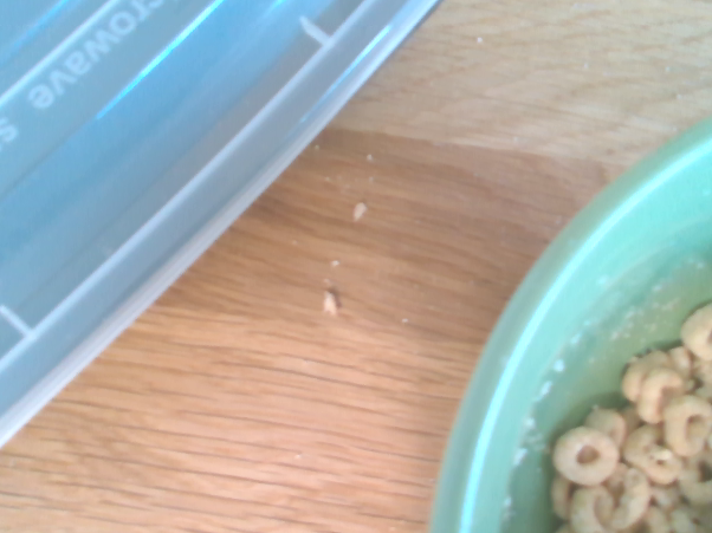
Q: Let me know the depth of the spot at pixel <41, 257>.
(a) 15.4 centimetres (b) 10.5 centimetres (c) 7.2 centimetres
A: b
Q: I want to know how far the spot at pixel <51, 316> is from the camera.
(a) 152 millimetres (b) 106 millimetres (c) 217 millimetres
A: b
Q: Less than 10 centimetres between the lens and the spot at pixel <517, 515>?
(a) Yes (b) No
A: b
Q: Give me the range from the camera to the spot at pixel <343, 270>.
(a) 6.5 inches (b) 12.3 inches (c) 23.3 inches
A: a
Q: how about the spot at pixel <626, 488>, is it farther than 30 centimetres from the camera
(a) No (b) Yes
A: a
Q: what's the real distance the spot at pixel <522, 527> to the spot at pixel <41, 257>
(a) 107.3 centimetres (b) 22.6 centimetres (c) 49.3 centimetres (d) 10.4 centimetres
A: d
